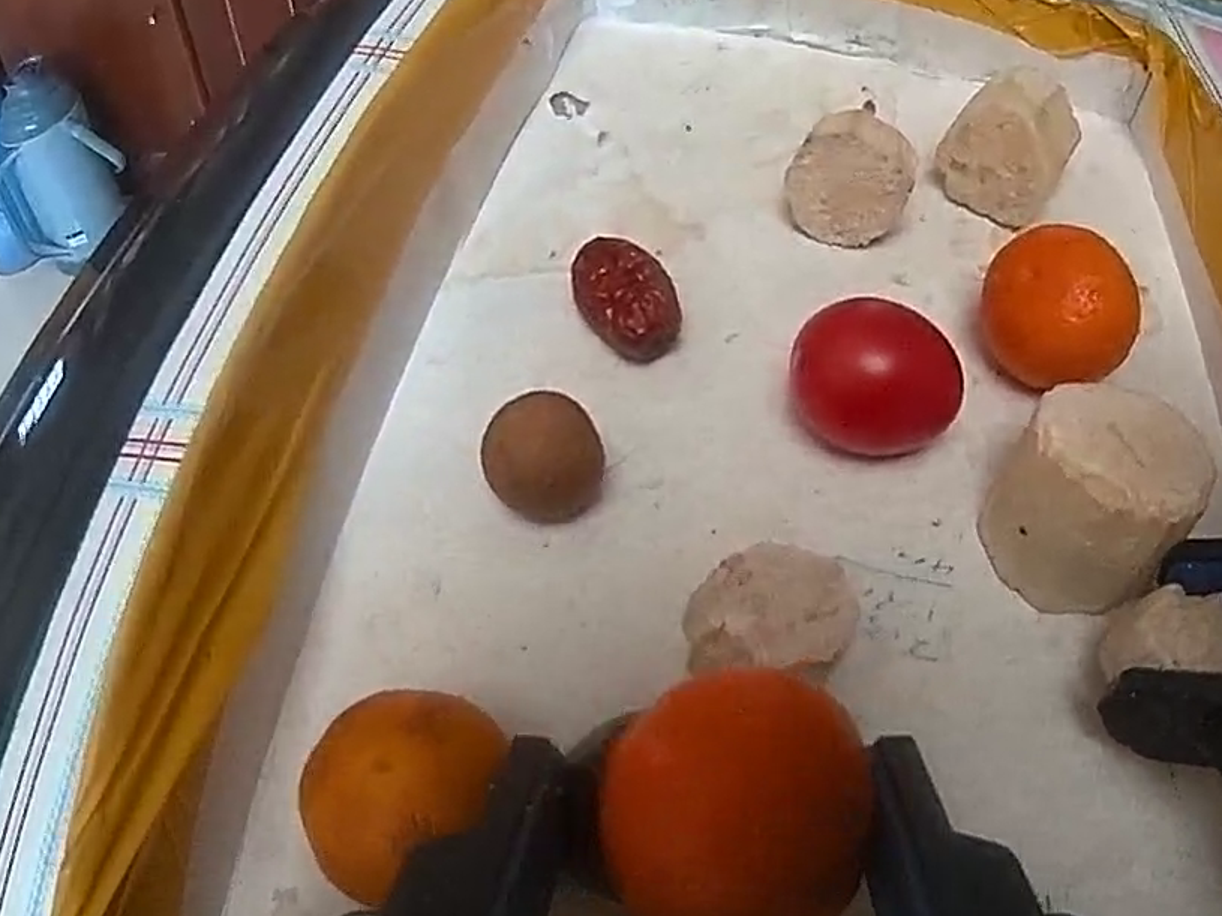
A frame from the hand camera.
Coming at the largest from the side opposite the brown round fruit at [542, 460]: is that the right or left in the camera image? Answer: right
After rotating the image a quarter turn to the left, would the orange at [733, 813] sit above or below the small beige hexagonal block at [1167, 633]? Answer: below
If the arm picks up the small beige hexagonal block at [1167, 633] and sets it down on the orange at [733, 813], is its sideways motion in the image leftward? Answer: yes
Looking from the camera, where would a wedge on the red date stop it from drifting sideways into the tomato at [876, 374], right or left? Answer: right
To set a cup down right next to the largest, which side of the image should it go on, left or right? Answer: right
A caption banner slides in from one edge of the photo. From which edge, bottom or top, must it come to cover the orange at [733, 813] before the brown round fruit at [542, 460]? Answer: bottom
